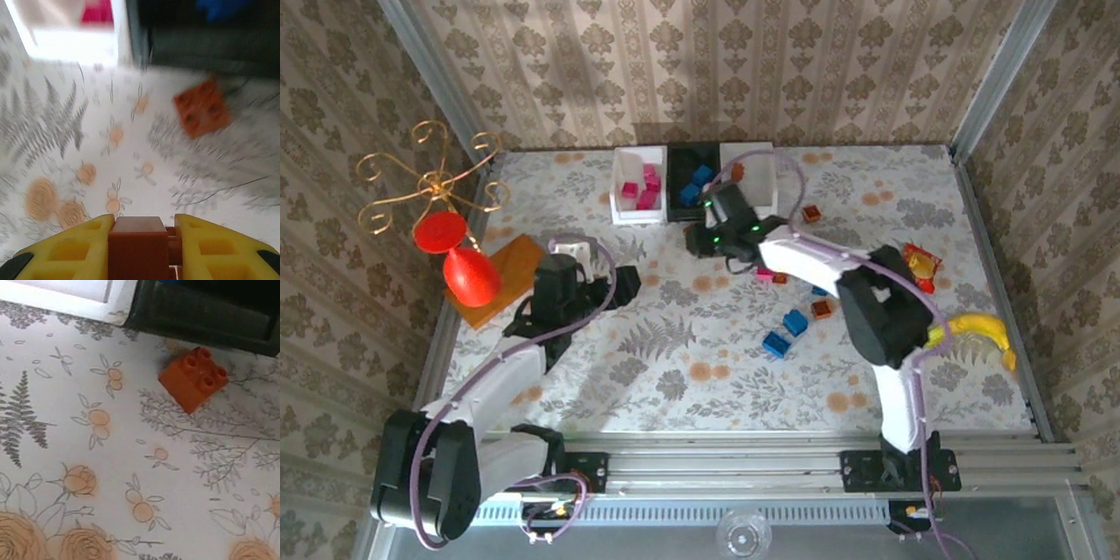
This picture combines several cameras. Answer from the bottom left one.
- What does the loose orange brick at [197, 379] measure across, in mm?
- About 37mm.
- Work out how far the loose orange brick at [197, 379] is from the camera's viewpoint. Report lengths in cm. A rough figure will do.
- Close to 30cm.
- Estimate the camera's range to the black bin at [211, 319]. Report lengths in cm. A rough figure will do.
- I'd say 30cm.
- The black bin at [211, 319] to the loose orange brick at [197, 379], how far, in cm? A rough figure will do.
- That's roughly 4cm.
